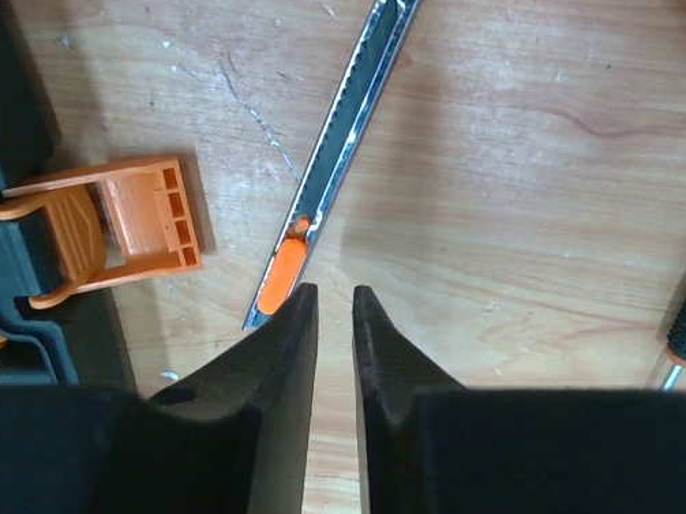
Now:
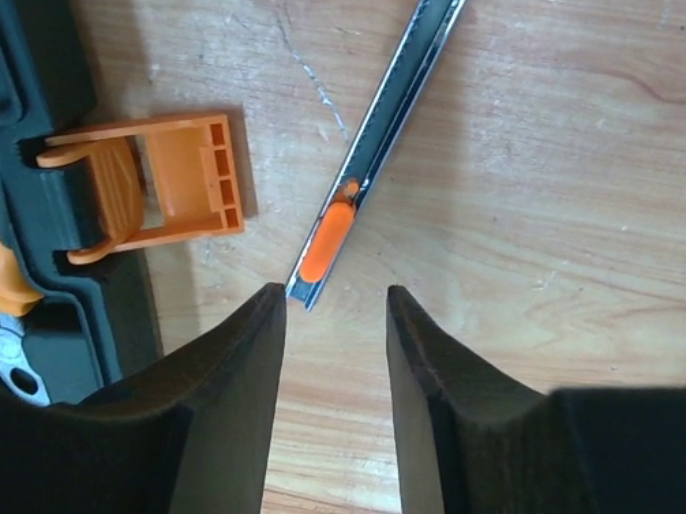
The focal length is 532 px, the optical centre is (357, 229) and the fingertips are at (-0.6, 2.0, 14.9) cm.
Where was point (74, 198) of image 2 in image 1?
[31, 247]
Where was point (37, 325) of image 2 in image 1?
[5, 364]
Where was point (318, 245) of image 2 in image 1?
[274, 279]
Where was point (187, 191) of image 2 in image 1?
[146, 231]
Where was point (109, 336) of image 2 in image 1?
[73, 373]
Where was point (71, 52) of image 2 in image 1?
[23, 106]
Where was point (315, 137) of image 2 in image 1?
[266, 176]
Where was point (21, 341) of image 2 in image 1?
out of view
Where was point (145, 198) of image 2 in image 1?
[106, 237]
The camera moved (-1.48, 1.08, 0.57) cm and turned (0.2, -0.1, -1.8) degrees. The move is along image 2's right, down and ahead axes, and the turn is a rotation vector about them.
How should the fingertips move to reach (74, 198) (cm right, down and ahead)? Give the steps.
In image 1: (31, 247)
Lens distortion: small
Corrected for the turn = (31, 247) rotated by (-0.2, 0.1, 1.8) degrees = (32, 239)
Disparity in x = 32 - 74 = -42 px
Pixels from centre = 32 - 357 = -325 px
Depth = (focal length · move right - pixels from centre · move ahead) / disparity = (532 · (-1.48) - (-325) · 0.57) / (-42) = (-787.36 - (-185.25)) / (-42) = -602.11 / (-42) = 14.3 cm
Right of the camera = (x - centre x) · depth / focal length = (74 - 357) · 14.3 / 532 = -7.6 cm
Down from the camera = (y - centre y) · depth / focal length = (198 - 229) · 14.3 / 532 = -0.8 cm
From the fingertips = (right, down, depth) - fingertips = (-7.6, -0.8, 14.3) - (-0.6, 2.0, 14.9) = (-7.0, -2.8, -0.6) cm
Between the fingers? no
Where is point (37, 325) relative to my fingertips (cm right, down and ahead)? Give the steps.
In image 1: (5, 364)
Lens distortion: small
Corrected for the turn = (5, 364) rotated by (-0.2, 0.1, 1.8) degrees = (2, 355)
Disparity in x = 2 - 37 = -35 px
Pixels from centre = 2 - 357 = -355 px
Depth = (focal length · move right - pixels from centre · move ahead) / disparity = (532 · (-1.48) - (-355) · 0.57) / (-35) = (-787.36 - (-202.35)) / (-35) = -585.01 / (-35) = 16.7 cm
Right of the camera ≈ -10.2 cm
Down from the camera ≈ 3.0 cm
From the fingertips = (right, down, depth) - fingertips = (-10.2, 3.0, 16.7) - (-0.6, 2.0, 14.9) = (-9.6, 1.0, 1.8) cm
Between the fingers? no
